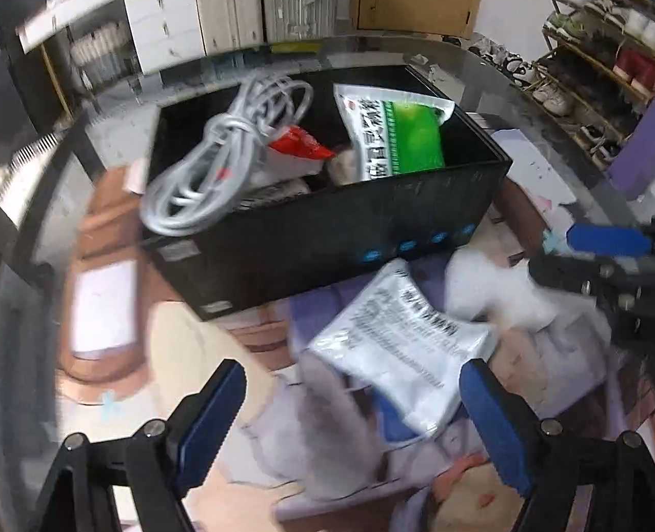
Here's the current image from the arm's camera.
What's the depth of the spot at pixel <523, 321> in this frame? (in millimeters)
Somewhere near 155 mm.
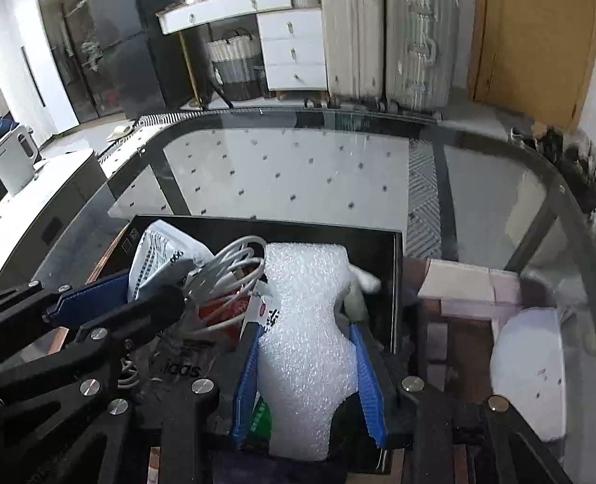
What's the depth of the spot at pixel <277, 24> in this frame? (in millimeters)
Somewhere near 1193 mm.
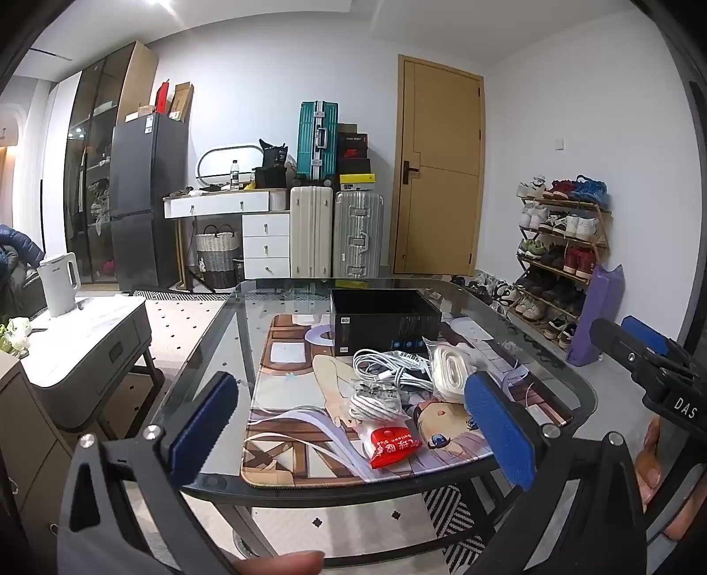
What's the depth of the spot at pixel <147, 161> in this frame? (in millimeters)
Somewhere near 1400 mm.
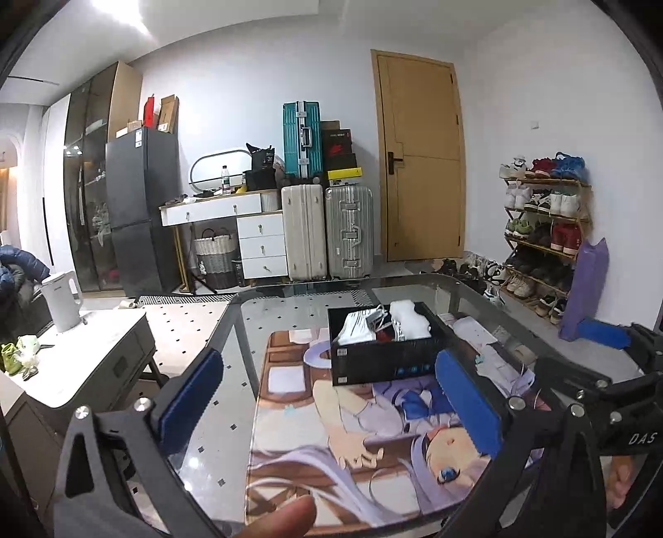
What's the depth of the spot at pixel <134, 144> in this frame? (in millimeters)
Somewhere near 1370 mm.
